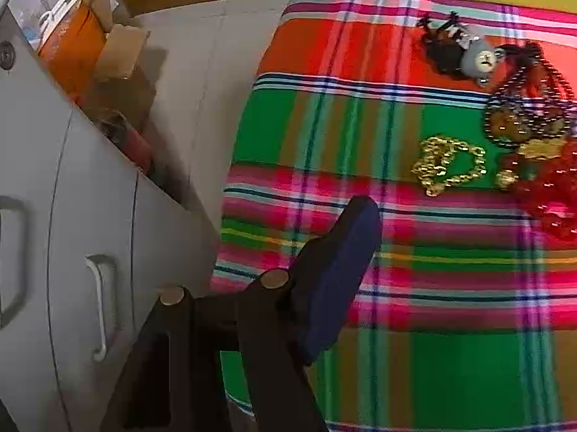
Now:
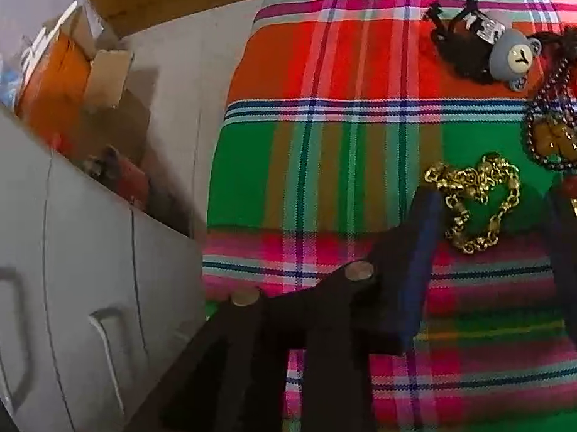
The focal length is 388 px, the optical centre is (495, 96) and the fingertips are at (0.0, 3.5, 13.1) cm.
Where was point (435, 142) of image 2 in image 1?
[416, 117]
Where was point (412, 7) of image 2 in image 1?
[410, 17]
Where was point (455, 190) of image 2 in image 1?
[428, 153]
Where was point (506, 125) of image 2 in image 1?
[470, 110]
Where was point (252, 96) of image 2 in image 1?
[279, 70]
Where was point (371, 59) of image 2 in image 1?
[374, 52]
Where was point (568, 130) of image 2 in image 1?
[516, 119]
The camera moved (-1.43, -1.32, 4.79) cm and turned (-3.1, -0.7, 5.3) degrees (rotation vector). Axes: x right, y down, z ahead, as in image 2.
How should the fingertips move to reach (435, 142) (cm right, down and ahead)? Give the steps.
Same point in image 1: (416, 117)
Lens distortion: small
Corrected for the turn = (416, 117) rotated by (3.1, 0.7, -5.3) degrees = (422, 103)
Disparity in y = 103 − 142 = -39 px
Pixels from centre = 103 − 96 = 7 px
Depth = (focal length × move down − pixels from centre × move ahead) / disparity = (388 × (-1.32) − 7 × 4.79) / (-39) = (-512.16 − 33.53) / (-39) = -545.69 / (-39) = 14.0 cm
Right of the camera = (x − centre x) × depth / focal length = (435 − 495) × 14.0 / 388 = -2.2 cm
Down from the camera = (y − centre y) × depth / focal length = (142 − 96) × 14.0 / 388 = 1.7 cm
From the fingertips = (right, down, depth) − fingertips = (-2.2, 1.7, 14.0) − (0.0, 3.5, 13.1) = (-2.2, -1.8, 0.9) cm
Would the fingertips close on that exact spot? maybe
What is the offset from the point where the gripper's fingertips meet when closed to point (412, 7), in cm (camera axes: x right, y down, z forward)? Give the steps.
Same point in image 1: (410, 17)
Lens distortion: small
Corrected for the turn = (410, 17) rotated by (3.1, 0.7, -5.3) degrees = (406, 3)
Disparity in x = 406 − 412 = -6 px, too small to triangulate
Depth by eye ≈ 17.6 cm
Right of the camera ≈ -3.9 cm
Down from the camera ≈ -4.2 cm
From the fingertips = (right, down, depth) − fingertips = (-3.9, -4.2, 17.6) − (0.0, 3.5, 13.1) = (-3.9, -7.7, 4.5) cm
Would the fingertips close on that exact spot? no
